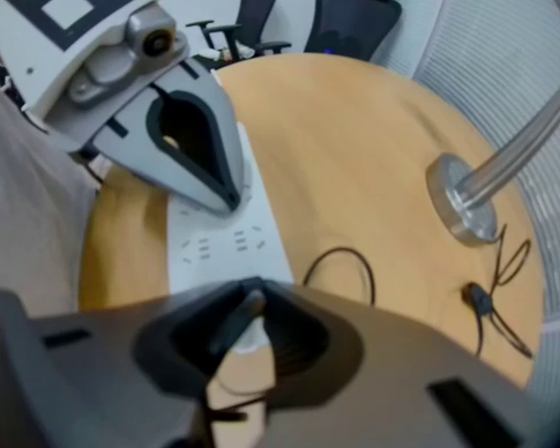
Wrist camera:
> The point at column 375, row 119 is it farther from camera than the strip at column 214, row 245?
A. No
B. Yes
B
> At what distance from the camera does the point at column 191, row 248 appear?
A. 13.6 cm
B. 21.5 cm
A
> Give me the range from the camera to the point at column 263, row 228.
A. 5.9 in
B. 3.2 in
A
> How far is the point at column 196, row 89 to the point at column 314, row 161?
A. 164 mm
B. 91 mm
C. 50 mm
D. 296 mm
A
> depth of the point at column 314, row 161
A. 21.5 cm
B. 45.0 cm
A
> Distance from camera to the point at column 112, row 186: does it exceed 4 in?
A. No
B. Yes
B
